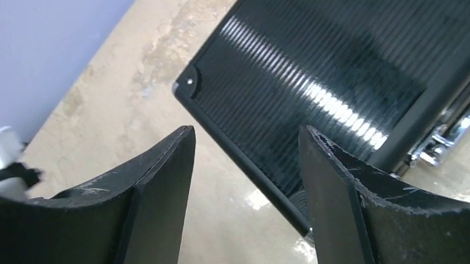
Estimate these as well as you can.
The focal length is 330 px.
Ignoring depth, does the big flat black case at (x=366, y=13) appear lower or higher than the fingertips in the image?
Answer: higher
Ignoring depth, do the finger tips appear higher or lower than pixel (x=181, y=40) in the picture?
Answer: lower
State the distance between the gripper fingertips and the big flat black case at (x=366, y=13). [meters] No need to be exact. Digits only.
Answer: 0.15
